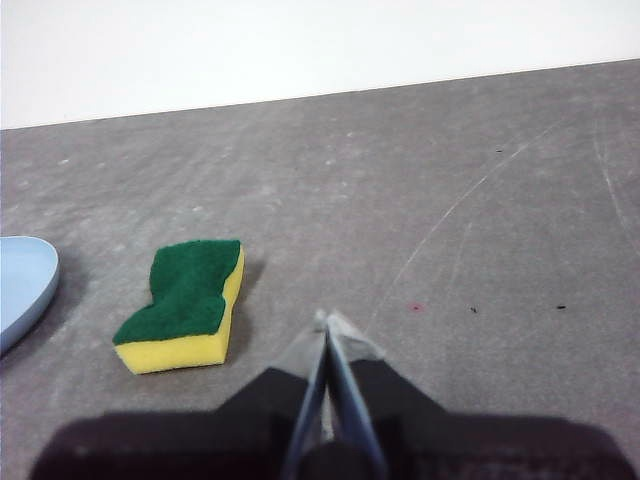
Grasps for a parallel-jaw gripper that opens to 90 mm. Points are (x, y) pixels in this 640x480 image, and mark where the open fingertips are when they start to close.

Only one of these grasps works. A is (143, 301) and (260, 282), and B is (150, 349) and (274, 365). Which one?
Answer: A

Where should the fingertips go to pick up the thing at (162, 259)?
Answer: [[147, 299], [248, 307]]

